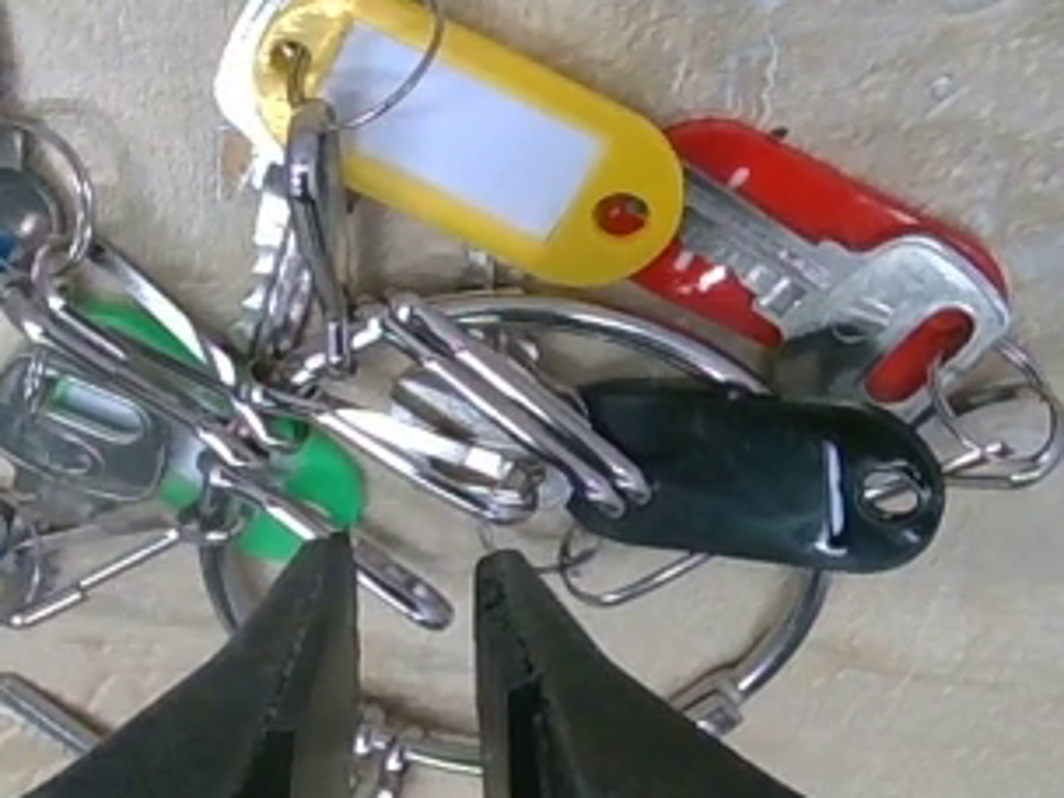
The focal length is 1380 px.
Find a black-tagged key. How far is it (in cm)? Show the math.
Position in the image: (785, 481)
Edge pixels: (633, 460), (942, 500)
Span in the image = sqrt((942 - 633)**2 + (500 - 460)**2) = 312 px
Actual span ~ 3.5 cm
Distance = focal length * actual span / span in the image = 1380 * 3.5 / 312 = 15.5 cm
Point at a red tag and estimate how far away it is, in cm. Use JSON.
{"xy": [799, 190], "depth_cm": 15.1}
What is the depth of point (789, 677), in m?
0.198
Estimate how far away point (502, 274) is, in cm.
16.3
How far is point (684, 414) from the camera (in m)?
0.161
